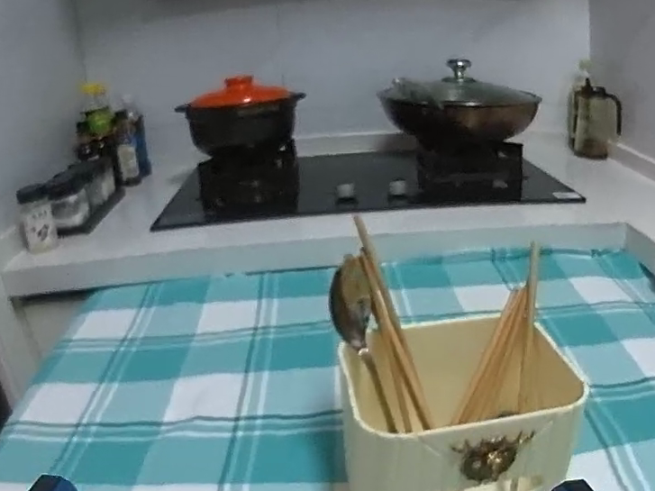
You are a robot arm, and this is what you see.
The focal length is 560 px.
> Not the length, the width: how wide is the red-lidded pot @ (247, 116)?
I'd put it at 0.208 metres.
